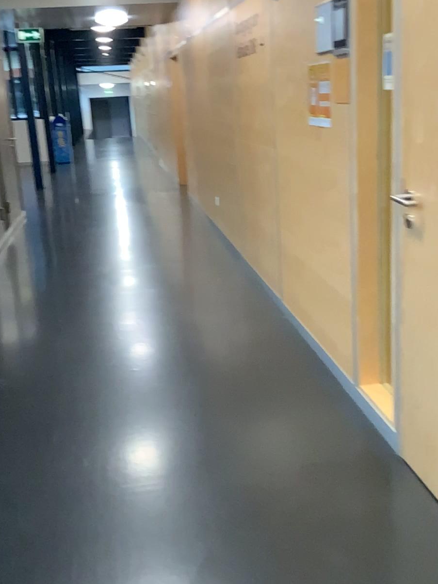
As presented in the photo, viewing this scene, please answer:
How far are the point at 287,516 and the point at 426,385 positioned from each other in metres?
0.67

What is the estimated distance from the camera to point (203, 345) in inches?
176

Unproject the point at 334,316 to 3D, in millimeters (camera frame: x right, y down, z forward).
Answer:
(569, 118, 3771)

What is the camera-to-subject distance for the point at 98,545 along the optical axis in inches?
101

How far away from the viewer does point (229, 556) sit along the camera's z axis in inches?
96.6

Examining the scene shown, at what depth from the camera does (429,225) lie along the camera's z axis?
8.40ft

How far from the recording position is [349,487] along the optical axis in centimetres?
284

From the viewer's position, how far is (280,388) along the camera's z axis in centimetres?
378

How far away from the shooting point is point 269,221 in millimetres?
4990

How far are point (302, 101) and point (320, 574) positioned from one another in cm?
251

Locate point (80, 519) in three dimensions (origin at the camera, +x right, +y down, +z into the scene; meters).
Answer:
(-0.49, 0.80, 2.72)

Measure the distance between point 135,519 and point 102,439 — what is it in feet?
2.29

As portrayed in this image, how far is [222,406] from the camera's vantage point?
3.61 meters

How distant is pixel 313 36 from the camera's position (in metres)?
3.70

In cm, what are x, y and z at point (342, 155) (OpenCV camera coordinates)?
(56, -61, 348)
